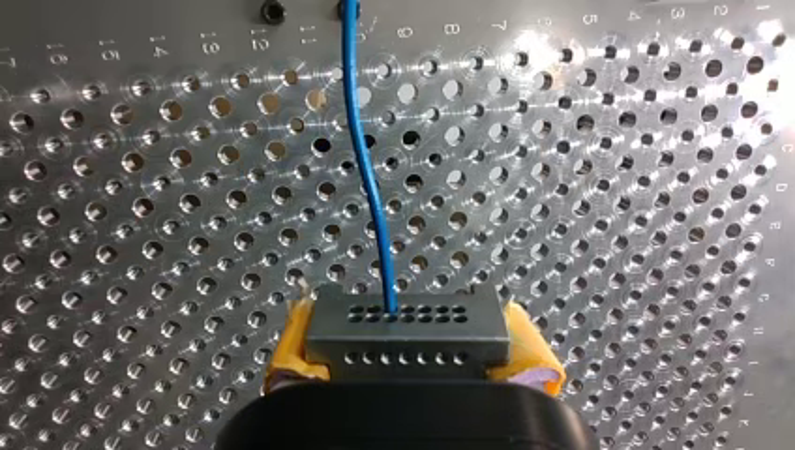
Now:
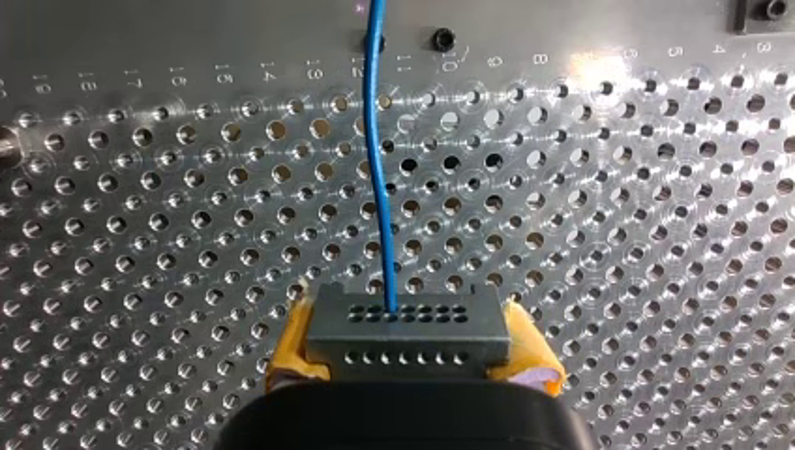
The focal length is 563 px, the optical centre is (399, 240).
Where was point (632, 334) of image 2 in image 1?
[561, 312]
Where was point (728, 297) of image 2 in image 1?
[654, 269]
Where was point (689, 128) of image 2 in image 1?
[607, 98]
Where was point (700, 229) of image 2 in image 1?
[623, 202]
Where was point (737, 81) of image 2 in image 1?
[653, 49]
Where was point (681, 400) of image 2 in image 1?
[613, 375]
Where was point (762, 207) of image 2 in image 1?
[683, 177]
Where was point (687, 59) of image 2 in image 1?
[602, 26]
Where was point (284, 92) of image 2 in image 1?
[178, 69]
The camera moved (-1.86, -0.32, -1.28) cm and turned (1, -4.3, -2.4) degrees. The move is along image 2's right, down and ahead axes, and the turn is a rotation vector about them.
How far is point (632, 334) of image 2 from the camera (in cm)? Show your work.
Same point in image 1: (561, 312)
Lens distortion: small
With the camera's turn undone = (561, 312) rotated by (-1, 4.3, 2.4) degrees = (605, 332)
Disparity in x = 605 - 632 = -27 px
Pixels from centre = 605 - 399 = 206 px
Depth = (focal length * move right - pixels from centre * move ahead) / disparity = (563 * (-1.86) - 206 * (-1.28)) / (-27) = (-1047.18 - (-263.68)) / (-27) = -783.5 / (-27) = 29.0 cm
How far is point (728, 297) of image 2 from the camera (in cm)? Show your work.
Same point in image 1: (654, 269)
Lens distortion: small
With the camera's turn undone = (654, 269) rotated by (-1, 4.3, 2.4) degrees = (705, 292)
Disparity in x = 705 - 728 = -23 px
Pixels from centre = 705 - 399 = 306 px
Depth = (focal length * move right - pixels from centre * move ahead) / disparity = (563 * (-1.86) - 306 * (-1.28)) / (-23) = (-1047.18 - (-391.68)) / (-23) = -655.5 / (-23) = 28.5 cm
